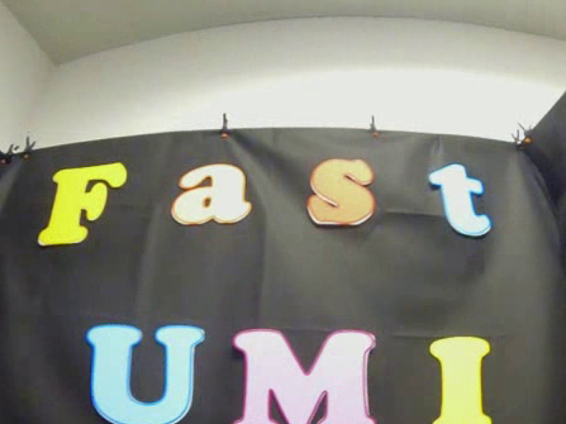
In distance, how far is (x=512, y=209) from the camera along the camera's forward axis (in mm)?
1167

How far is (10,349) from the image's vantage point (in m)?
0.94

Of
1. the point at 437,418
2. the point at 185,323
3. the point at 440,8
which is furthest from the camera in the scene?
the point at 440,8

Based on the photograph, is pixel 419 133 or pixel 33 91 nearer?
pixel 419 133

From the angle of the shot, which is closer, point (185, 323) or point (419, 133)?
point (185, 323)

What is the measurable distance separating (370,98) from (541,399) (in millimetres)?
1557

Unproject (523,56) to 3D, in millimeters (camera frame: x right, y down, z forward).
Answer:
(1416, -1198, 2077)

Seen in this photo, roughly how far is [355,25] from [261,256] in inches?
75.19

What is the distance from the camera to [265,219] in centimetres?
120.7

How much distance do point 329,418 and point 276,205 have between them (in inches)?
27.58

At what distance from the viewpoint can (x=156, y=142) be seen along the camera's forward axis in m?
1.40

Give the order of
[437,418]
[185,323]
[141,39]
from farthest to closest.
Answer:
[141,39]
[185,323]
[437,418]

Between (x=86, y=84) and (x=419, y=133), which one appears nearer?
(x=419, y=133)

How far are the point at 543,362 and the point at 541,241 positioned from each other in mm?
418

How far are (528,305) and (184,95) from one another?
1828mm

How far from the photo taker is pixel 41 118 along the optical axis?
2.11 meters

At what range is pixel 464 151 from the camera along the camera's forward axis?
4.363 ft

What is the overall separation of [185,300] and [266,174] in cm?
51.8

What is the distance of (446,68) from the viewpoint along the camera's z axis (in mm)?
1966

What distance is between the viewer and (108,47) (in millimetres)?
2451

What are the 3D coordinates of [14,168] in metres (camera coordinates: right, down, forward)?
(-1.013, -0.251, 1.353)

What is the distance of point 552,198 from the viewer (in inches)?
44.32

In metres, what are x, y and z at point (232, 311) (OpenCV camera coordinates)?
(-0.133, 0.293, 1.038)
